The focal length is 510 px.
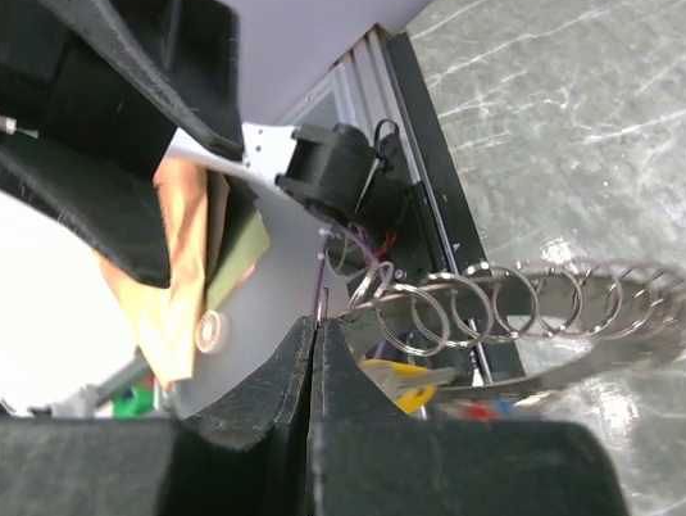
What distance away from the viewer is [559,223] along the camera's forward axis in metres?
0.436

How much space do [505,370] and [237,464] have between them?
42.2 cm

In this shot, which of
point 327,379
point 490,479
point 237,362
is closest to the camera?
point 490,479

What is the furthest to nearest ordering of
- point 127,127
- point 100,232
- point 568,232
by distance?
1. point 568,232
2. point 127,127
3. point 100,232

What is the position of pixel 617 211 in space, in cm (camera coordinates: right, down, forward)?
(22.0, -3.7, 40.5)

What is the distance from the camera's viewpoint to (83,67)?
7.64 inches

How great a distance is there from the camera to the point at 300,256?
667 millimetres

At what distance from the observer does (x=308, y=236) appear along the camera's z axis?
667 mm

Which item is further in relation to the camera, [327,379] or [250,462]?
[327,379]

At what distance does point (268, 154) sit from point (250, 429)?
43.1 cm

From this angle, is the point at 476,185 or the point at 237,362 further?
the point at 237,362

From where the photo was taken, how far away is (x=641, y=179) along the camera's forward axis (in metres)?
0.400

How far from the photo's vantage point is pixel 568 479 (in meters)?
0.031

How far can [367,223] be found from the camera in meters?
0.528

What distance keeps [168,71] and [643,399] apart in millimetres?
366

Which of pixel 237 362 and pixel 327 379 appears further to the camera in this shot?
pixel 237 362

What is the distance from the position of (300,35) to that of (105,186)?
1.898 feet

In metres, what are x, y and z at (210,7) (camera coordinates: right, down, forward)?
(-0.050, -0.095, 0.191)

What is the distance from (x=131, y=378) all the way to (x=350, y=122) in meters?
0.586

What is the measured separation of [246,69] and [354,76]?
16.2 cm

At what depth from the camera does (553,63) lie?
19.30 inches

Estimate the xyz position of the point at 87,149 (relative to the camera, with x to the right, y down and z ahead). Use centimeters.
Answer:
(-10.6, -4.5, 20.8)

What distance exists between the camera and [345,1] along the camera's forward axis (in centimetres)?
66.6
